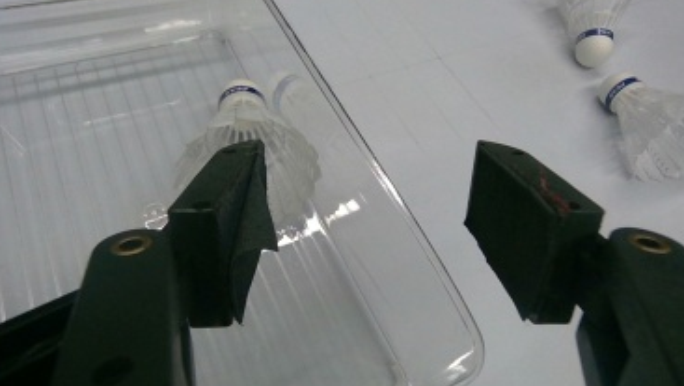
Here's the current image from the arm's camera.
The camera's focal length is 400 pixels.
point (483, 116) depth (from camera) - 276 millimetres
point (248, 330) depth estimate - 181 millimetres
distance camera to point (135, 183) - 209 millimetres
